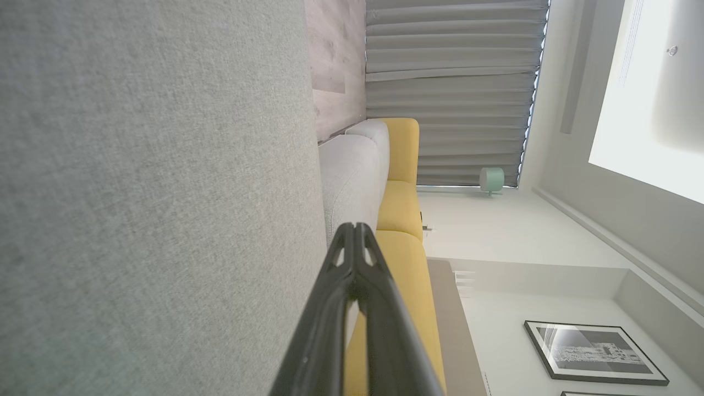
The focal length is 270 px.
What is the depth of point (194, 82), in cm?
13.6
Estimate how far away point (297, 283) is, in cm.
28.3
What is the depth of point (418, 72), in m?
3.21
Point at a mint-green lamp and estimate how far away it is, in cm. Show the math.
Pixel: (491, 179)
Edge pixels: (491, 167), (491, 194)
Size in the image = 194 - 167 = 27 px
Real size ~ 32.4 cm
Depth = focal length * real size / size in the image = 270 * 32.4 / 27 = 324.0 cm
